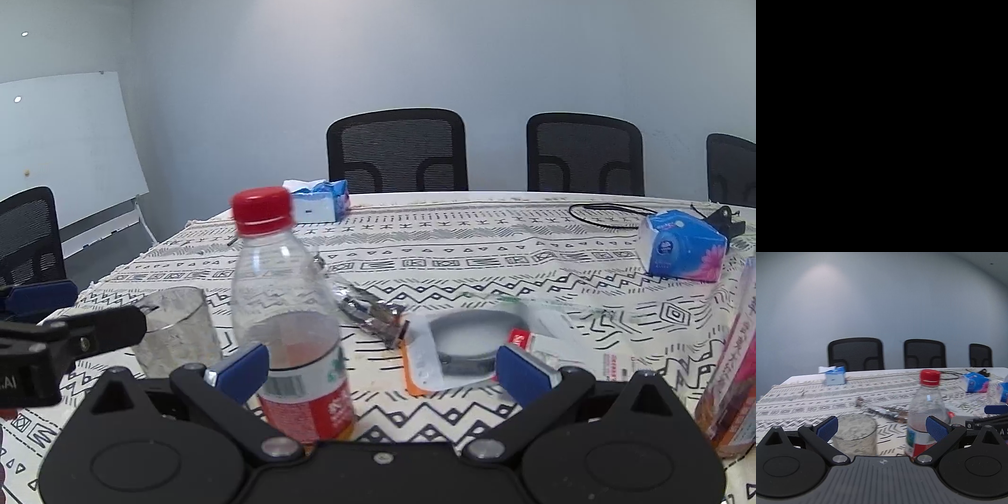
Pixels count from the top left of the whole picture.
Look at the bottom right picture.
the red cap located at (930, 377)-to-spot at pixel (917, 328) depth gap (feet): 5.5
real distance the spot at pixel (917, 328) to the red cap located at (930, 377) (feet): 6.1
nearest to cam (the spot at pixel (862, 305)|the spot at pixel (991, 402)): spot at pixel (991, 402)
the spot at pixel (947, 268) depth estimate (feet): 5.7
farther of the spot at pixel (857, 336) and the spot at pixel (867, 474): spot at pixel (857, 336)
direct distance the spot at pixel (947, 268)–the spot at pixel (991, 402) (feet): 8.0
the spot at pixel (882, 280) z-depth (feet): 5.4
